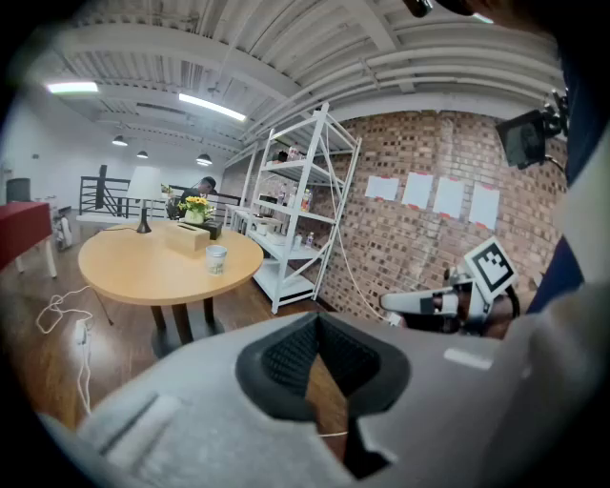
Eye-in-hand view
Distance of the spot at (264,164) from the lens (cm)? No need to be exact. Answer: Approximately 157 cm.
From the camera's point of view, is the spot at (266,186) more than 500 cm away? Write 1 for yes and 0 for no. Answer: 0
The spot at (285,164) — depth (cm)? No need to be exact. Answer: Roughly 120 cm.
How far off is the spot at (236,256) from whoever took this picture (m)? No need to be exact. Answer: 0.66 m or so.
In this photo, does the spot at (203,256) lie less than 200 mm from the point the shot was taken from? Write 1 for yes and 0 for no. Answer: 0
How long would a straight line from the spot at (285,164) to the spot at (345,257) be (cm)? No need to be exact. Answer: Around 105 cm, point to point.
